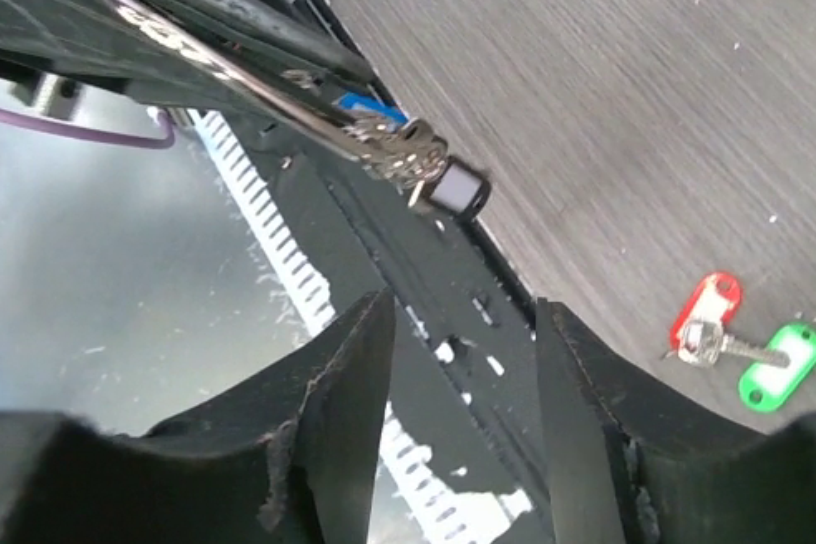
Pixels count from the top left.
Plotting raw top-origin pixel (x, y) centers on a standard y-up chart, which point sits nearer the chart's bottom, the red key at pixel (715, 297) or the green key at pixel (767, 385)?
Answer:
the red key
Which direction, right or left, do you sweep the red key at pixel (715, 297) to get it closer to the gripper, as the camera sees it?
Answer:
left
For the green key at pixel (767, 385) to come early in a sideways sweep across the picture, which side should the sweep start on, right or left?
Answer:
right
